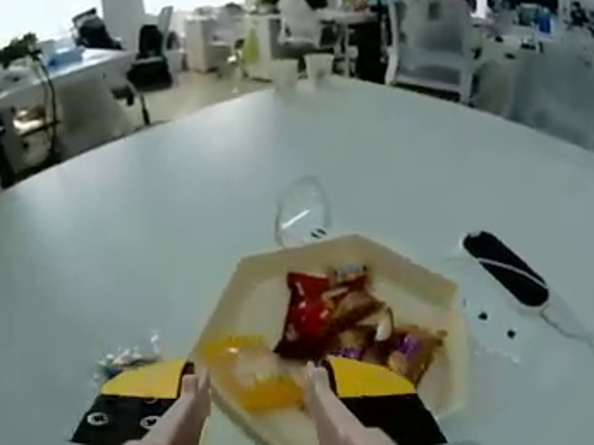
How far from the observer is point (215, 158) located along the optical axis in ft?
1.876

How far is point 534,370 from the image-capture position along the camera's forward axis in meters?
0.245

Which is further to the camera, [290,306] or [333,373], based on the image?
[290,306]

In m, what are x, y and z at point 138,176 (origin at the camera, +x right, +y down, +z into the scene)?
(-0.249, -0.071, 0.531)

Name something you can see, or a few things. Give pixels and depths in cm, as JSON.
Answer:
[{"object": "container", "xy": [443, 292], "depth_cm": 29.8}, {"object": "yellow snack", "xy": [256, 380], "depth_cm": 23.0}]

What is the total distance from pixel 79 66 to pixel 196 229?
193.9 cm

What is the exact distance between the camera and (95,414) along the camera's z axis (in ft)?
0.227

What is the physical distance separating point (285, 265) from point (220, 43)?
4.489 meters

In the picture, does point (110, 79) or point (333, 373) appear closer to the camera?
point (333, 373)

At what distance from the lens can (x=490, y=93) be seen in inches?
74.21

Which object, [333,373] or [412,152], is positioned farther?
[412,152]

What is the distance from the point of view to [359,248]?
1.137 ft

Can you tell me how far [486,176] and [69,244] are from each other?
0.597 m

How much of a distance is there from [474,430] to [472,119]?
0.676m

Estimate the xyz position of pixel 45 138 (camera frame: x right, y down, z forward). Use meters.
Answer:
(-2.442, -0.789, 2.868)

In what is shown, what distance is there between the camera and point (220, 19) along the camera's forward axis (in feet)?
12.861

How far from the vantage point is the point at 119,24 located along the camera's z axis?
384.6 centimetres

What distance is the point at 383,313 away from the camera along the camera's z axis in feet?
0.927
